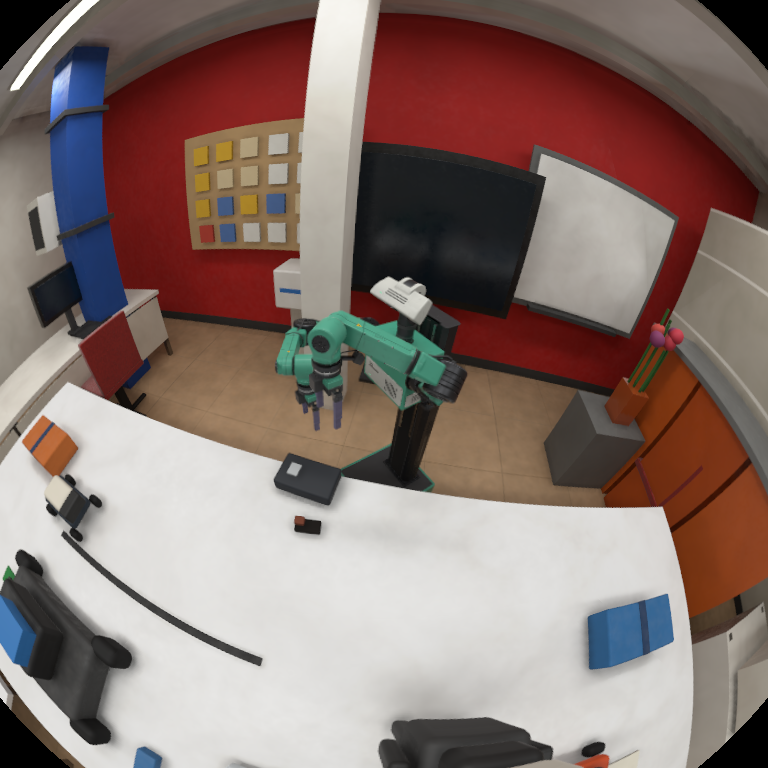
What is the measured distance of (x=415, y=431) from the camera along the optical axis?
54.10 inches

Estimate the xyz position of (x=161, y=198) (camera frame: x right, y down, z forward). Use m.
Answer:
(-2.476, -2.064, 2.213)

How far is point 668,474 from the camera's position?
1242 millimetres

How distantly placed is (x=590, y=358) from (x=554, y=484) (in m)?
1.581

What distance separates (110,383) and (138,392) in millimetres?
794

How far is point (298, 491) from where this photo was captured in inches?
38.31

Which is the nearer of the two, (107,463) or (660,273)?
(107,463)

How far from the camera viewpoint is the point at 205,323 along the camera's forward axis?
3222 millimetres

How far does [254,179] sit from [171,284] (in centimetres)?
188.3

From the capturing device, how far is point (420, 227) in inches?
73.97

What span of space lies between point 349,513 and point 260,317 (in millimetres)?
2720

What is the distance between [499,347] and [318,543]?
2570 mm

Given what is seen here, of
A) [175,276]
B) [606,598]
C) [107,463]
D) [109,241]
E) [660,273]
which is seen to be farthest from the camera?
[175,276]

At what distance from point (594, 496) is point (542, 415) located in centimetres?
94.1

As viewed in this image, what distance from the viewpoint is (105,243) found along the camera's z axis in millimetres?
1527

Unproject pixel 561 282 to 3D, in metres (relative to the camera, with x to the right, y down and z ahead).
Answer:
(1.522, -0.870, 2.150)

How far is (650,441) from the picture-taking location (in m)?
1.493

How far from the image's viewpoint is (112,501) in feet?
2.608

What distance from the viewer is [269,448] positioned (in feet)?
6.616

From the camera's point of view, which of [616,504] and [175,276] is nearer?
[616,504]

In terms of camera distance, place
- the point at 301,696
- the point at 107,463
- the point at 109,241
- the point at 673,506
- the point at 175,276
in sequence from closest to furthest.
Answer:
the point at 301,696, the point at 107,463, the point at 673,506, the point at 109,241, the point at 175,276

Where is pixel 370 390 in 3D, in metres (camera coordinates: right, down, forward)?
(-0.118, 0.057, 2.606)

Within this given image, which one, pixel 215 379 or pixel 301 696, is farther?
pixel 215 379
